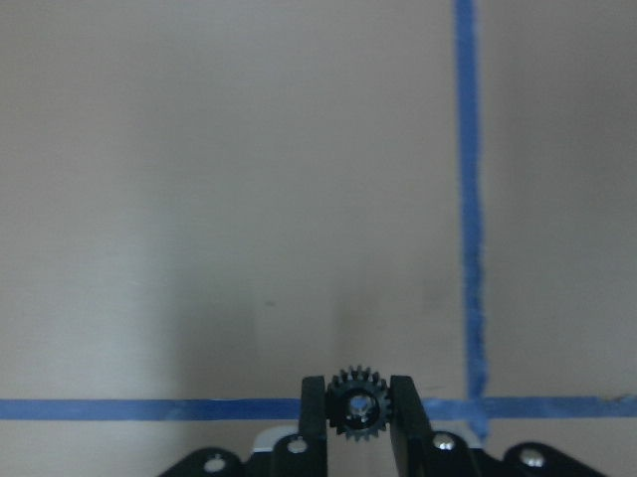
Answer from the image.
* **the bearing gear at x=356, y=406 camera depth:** 5.7 in
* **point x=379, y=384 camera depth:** 5.8 in
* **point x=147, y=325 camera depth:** 8.9 in
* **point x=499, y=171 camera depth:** 8.5 in
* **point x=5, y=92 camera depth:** 8.8 in
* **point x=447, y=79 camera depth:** 8.4 in
